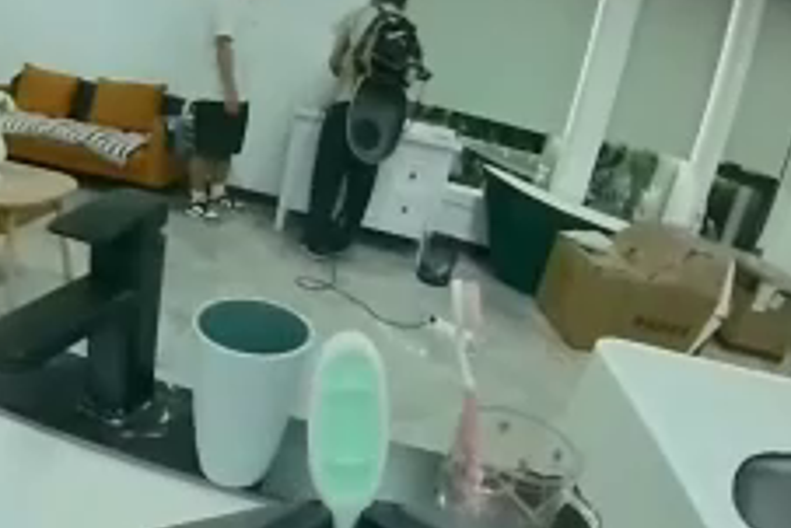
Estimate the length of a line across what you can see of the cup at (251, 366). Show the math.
Actual size ≈ 13.2 cm
Edge pixels: (245, 484), (255, 299)
Size in the image = √((255 − 245)² + (484 − 299)²) = 185 px
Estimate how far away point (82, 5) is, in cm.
347.6
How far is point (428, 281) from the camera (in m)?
2.95
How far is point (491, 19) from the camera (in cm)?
339.4
